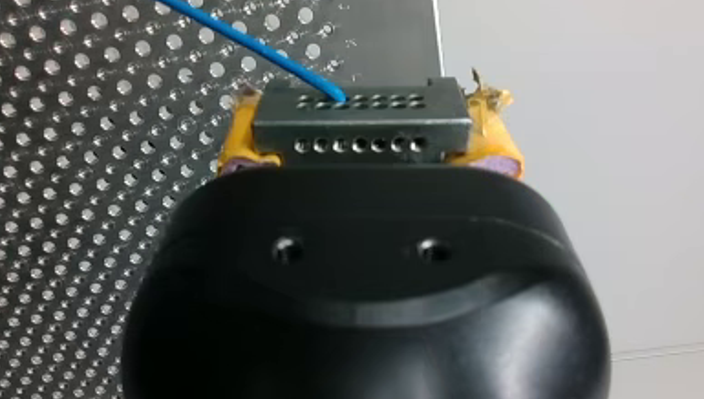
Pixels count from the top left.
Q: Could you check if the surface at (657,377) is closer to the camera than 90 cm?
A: Yes
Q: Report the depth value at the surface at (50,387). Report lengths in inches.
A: Approximately 18.3 in
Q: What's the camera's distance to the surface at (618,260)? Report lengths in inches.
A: Approximately 15.8 in
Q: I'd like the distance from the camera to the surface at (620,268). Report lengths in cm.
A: Approximately 40.4 cm
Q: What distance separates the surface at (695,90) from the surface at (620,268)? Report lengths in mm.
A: Approximately 132 mm
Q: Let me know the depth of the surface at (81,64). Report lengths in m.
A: Approximately 0.340 m
